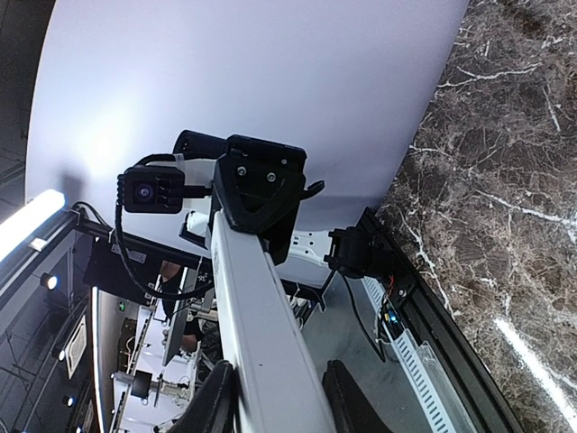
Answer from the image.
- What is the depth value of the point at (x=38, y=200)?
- 550 millimeters.
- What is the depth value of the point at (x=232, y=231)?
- 166 millimeters.
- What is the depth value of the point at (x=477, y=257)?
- 399 millimeters.
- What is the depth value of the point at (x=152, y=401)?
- 2722 millimeters.
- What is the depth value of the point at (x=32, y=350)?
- 3117 millimeters.
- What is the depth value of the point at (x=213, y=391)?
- 72 millimeters.
